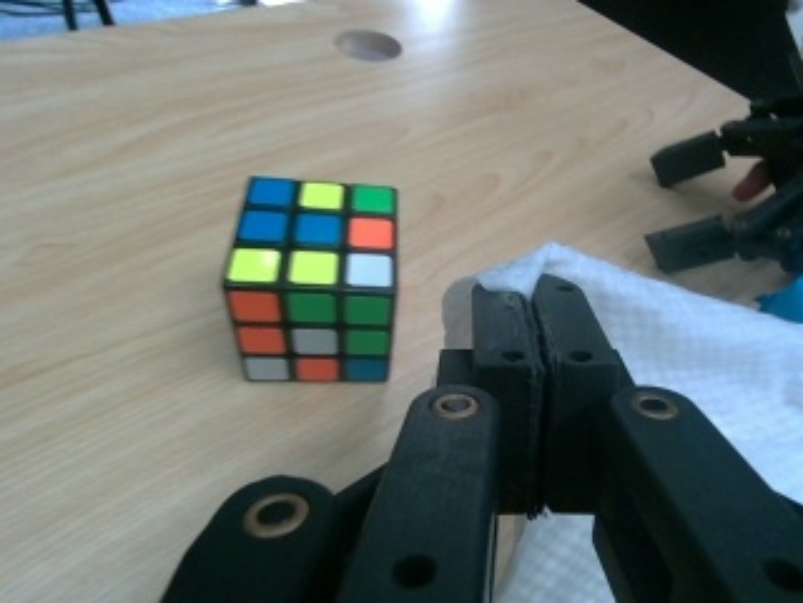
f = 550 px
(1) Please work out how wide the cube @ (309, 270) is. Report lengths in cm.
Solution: around 5.4cm
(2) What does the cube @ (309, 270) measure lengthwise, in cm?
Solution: around 7.6cm
